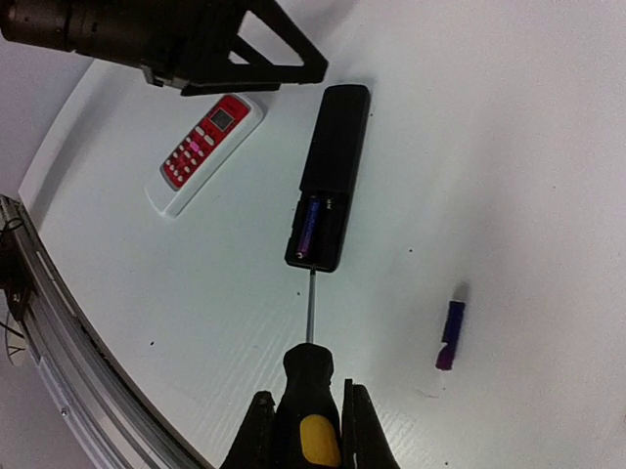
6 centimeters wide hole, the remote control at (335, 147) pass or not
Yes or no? yes
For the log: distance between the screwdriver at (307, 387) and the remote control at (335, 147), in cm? 18.8 centimeters
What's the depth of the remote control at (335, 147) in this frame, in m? 0.243 meters
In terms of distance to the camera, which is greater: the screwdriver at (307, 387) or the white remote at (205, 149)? the white remote
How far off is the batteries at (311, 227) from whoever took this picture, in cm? 23.2 centimeters
